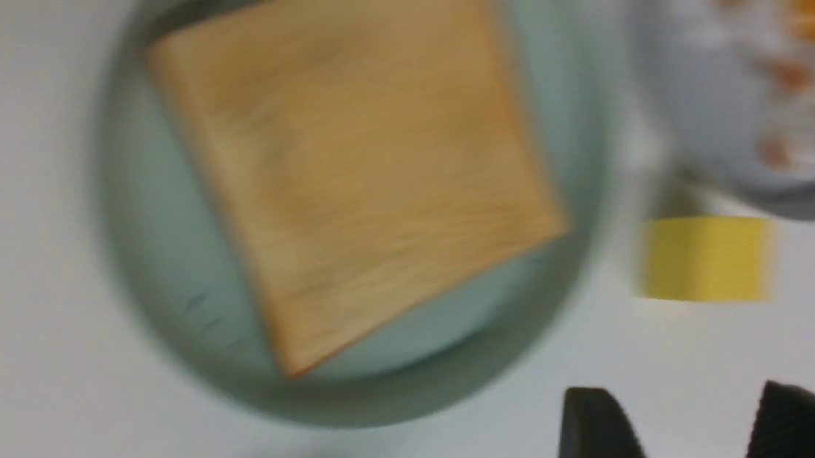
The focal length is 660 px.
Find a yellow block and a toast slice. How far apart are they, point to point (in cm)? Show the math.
Yellow block: at (707, 250), depth: about 26.6 cm
Toast slice: at (342, 100), depth: about 22.8 cm
Difference across the image: about 15.0 cm
Depth difference = 26.6 - 22.8 = 3.8 cm
Distance = sqrt(difference across the image^2 + depth difference^2) = sqrt(15.0^2 + 3.8^2) = 15.5 cm
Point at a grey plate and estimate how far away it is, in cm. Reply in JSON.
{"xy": [437, 354], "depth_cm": 26.4}
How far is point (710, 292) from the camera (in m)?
0.268
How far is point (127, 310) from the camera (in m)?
0.226
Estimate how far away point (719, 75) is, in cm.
30.1
